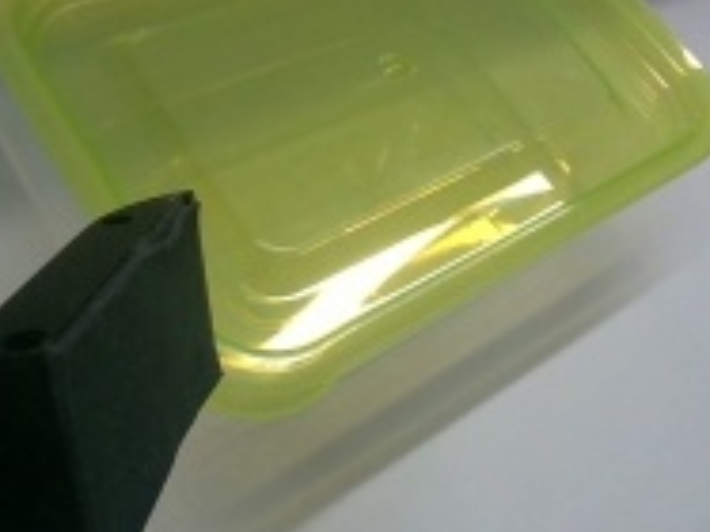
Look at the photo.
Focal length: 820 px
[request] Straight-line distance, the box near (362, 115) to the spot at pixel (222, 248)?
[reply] Around 47 millimetres
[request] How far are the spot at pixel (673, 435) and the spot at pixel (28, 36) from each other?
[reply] Around 175 millimetres
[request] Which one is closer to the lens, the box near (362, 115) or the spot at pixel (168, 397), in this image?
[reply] The spot at pixel (168, 397)
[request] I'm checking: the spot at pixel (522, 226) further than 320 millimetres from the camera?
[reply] No
